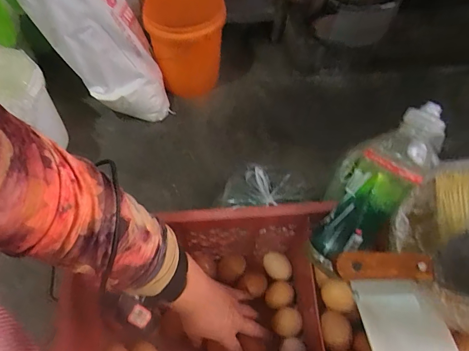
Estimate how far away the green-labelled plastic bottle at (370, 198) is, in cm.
44.5
